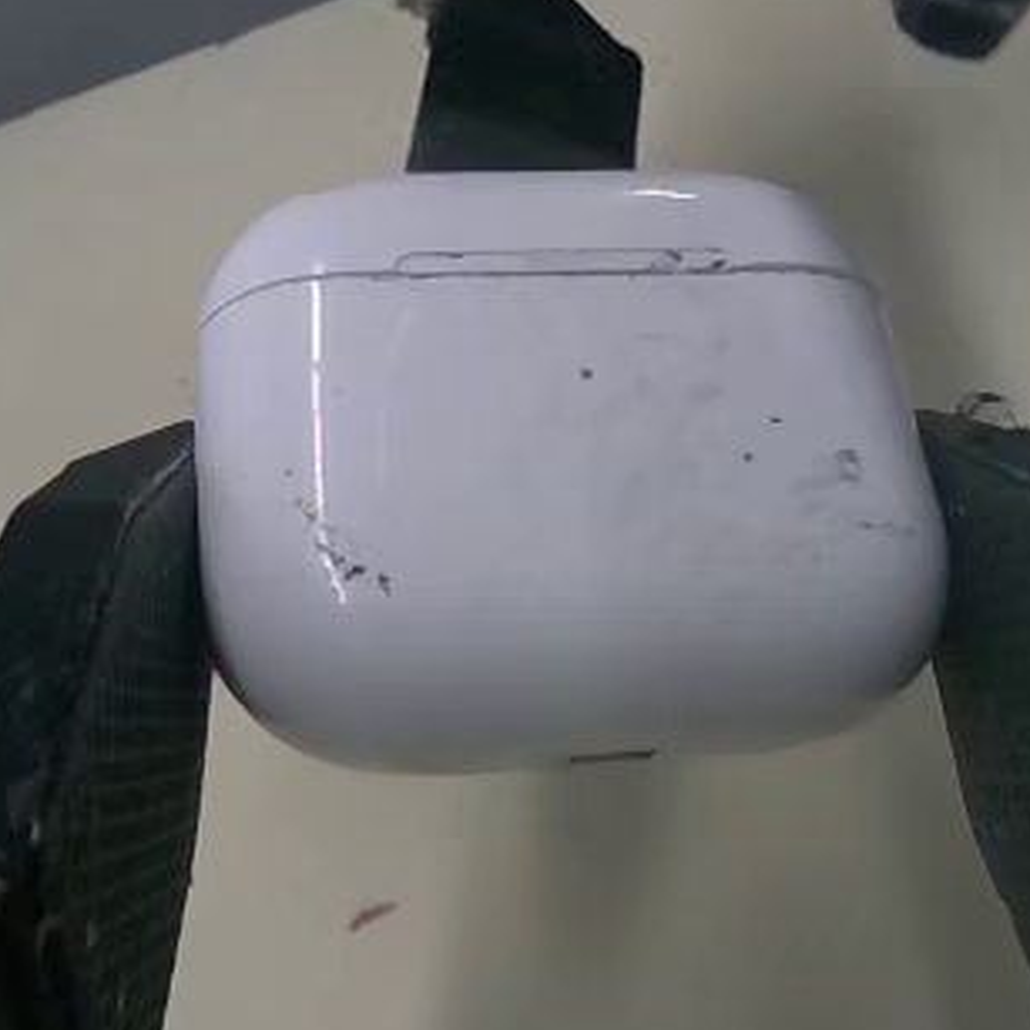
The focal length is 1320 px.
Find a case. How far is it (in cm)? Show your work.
Position in the image: (572, 457)
Opposite edges: (198, 491), (917, 438)
Size in the image = √((917 − 198)² + (491 − 438)²) = 721 px
True size ≈ 4.8 cm
Depth = focal length × true size / size in the image = 1320 × 4.8 / 721 = 8.8 cm
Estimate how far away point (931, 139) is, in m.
0.296
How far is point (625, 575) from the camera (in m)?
0.081
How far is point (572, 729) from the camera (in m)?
0.083
